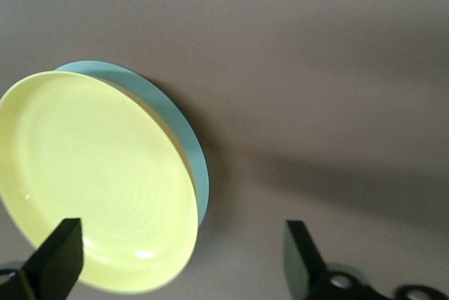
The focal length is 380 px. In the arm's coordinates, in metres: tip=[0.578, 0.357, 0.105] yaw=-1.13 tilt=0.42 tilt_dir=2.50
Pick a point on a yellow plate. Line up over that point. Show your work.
Yellow plate: pixel (78, 148)
Where the gripper would land: (251, 138)
Gap right in the image ~ -0.135 m
Gap up in the image ~ -0.021 m
Image right, in the arm's axes = (cos(yaw), sin(yaw)) = (cos(-1.13), sin(-1.13)) = (0.427, -0.904)
Image up, in the arm's axes = (-sin(yaw), cos(yaw)) = (0.904, 0.427)
Move = gap right * image right + gap up * image up = -0.135 * (0.427, -0.904) + (-0.021) * (0.904, 0.427) = (-0.077, 0.113) m
New position = tip + move = (0.578, 0.357) + (-0.077, 0.113) = (0.501, 0.470) m
Distance to move = sqrt((-0.077)**2 + 0.113**2) = 0.137 m
Already lined up (within 0.02 m)? 0.137 >= 0.02, so no
